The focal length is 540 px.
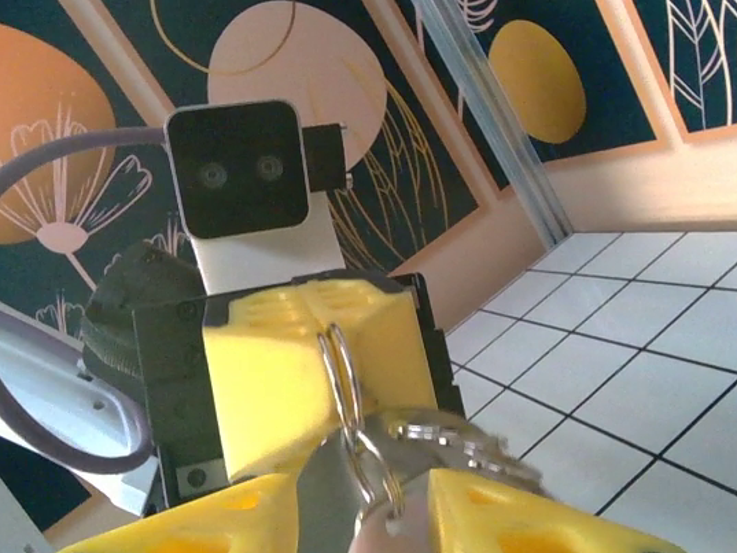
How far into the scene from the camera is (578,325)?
2.035 ft

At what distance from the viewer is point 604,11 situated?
613mm

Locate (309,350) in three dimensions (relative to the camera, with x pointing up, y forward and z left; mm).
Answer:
(-14, 102, 11)

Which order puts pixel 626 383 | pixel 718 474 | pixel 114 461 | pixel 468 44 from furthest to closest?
pixel 468 44 > pixel 626 383 > pixel 718 474 > pixel 114 461

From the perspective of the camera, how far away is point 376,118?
805mm

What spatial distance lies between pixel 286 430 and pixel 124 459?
0.177m

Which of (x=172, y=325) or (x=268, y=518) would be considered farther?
(x=172, y=325)

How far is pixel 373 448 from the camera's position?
0.324 ft

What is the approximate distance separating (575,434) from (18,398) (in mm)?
423

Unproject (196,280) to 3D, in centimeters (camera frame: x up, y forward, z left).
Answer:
(-0.2, 25.5, 8.2)

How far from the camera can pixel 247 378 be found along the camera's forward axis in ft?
0.363

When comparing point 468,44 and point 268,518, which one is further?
point 468,44

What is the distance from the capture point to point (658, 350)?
509 mm

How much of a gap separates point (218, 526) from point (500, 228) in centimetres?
85.0

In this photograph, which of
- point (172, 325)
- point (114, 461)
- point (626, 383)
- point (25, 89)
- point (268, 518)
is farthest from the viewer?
point (25, 89)

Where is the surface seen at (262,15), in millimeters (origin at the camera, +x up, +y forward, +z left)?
(354, 744, 144)

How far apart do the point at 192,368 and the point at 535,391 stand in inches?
18.12

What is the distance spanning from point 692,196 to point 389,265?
0.399 meters

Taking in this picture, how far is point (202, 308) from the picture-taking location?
0.171 m

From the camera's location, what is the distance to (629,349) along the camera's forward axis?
53.5cm

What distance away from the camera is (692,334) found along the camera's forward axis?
0.502m

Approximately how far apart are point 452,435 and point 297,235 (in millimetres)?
102

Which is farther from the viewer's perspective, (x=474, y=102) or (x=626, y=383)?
(x=474, y=102)
